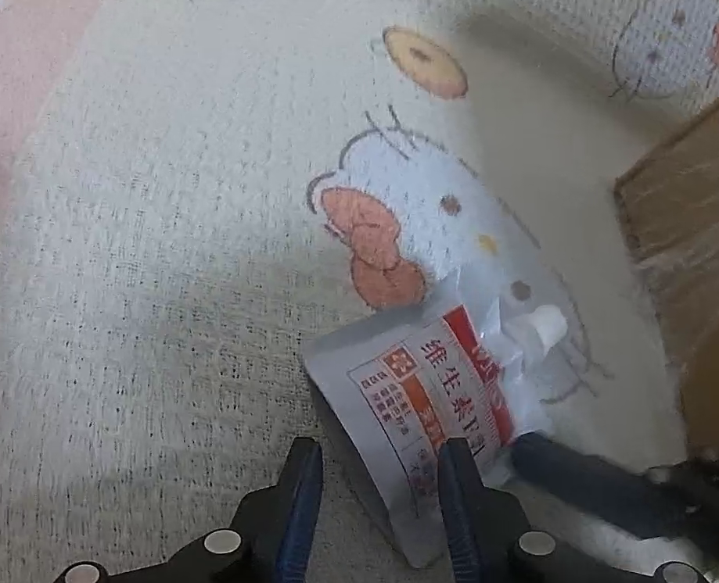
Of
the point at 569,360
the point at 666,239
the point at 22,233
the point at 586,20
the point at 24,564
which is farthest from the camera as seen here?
the point at 586,20

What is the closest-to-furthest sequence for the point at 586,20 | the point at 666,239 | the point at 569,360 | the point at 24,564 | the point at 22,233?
1. the point at 24,564
2. the point at 22,233
3. the point at 569,360
4. the point at 666,239
5. the point at 586,20

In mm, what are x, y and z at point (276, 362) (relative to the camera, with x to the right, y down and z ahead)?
(-23, 19, 132)

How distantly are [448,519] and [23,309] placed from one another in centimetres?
11.9

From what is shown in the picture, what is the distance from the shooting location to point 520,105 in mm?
271

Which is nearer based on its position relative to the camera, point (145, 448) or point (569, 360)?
point (145, 448)

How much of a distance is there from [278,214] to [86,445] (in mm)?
93

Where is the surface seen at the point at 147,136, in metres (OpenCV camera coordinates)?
(-0.072, -0.054, 0.147)

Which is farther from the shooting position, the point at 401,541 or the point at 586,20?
the point at 586,20

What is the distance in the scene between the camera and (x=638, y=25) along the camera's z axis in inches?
10.47

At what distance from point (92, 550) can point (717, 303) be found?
267 millimetres

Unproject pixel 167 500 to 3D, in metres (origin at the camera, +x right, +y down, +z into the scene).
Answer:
(-0.047, 0.049, 0.102)

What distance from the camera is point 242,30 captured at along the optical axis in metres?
0.192

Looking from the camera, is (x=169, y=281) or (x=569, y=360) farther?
(x=569, y=360)

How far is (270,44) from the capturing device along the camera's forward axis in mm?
196

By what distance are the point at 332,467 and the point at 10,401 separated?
0.088 meters

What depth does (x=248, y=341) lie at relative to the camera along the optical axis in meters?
0.132

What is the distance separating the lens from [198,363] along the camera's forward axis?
0.122 m

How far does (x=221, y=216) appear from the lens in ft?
0.480

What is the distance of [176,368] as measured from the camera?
11.9cm

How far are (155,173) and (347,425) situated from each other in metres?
0.099

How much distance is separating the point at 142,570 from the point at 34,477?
0.145ft

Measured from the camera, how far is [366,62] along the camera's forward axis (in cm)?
22.0
